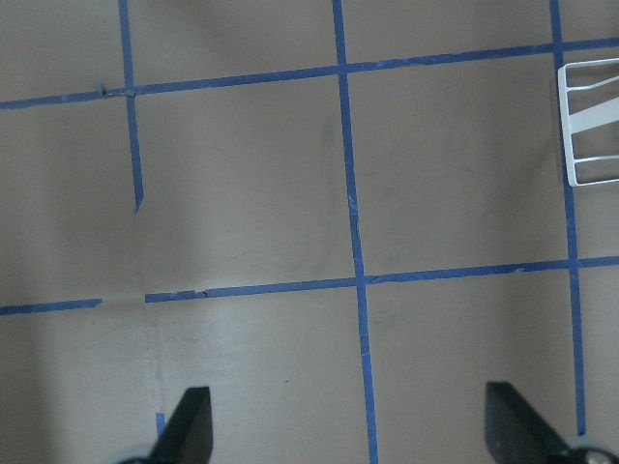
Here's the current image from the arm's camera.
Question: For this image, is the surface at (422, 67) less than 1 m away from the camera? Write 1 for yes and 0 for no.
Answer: 1

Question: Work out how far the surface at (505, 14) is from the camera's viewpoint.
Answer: 0.489 m.

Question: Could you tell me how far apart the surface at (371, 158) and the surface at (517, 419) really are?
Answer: 0.404 m.

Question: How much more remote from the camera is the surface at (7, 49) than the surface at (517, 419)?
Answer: 0.393 m.

